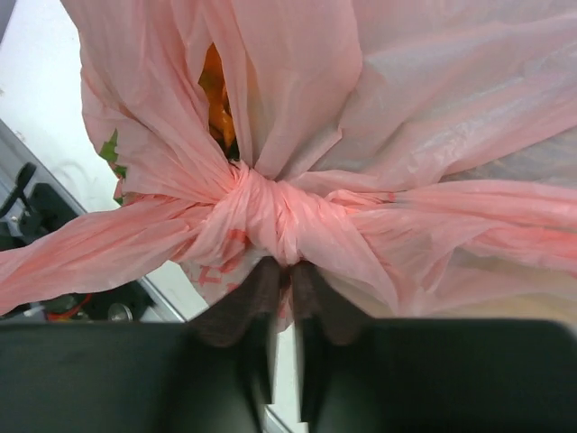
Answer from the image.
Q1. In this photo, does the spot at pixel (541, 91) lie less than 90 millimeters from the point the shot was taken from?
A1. No

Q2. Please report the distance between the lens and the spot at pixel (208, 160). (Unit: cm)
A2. Close to 13.1 centimeters.

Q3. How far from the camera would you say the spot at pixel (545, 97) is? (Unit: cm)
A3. 13.6 centimeters from the camera.

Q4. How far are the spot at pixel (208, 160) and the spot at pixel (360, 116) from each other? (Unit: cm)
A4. Roughly 6.5 centimeters.

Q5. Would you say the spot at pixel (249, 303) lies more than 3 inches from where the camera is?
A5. Yes

